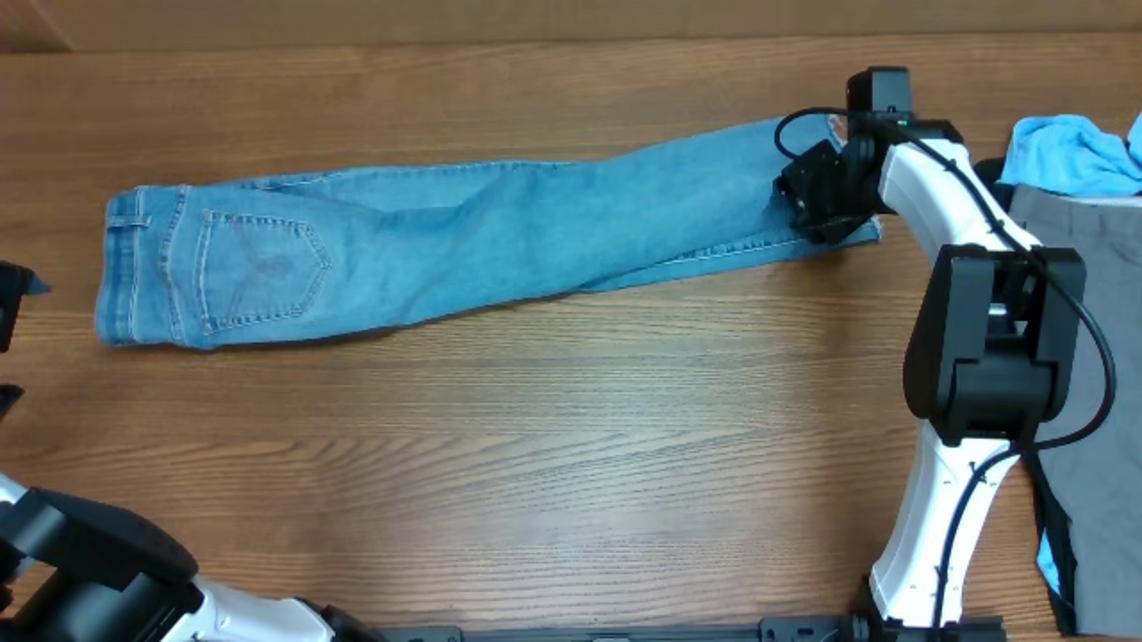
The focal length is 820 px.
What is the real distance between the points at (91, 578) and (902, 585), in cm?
57.1
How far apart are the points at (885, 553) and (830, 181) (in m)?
0.38
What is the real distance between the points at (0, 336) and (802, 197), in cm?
75.4
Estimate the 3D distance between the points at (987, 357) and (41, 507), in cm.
57.3
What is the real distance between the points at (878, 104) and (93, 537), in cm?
72.4
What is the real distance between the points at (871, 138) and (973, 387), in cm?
27.6
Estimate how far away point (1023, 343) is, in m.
0.57
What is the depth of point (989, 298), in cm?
54.1
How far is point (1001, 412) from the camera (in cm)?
56.2
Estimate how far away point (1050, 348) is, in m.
0.55
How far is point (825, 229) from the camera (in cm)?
89.1
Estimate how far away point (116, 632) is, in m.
0.45
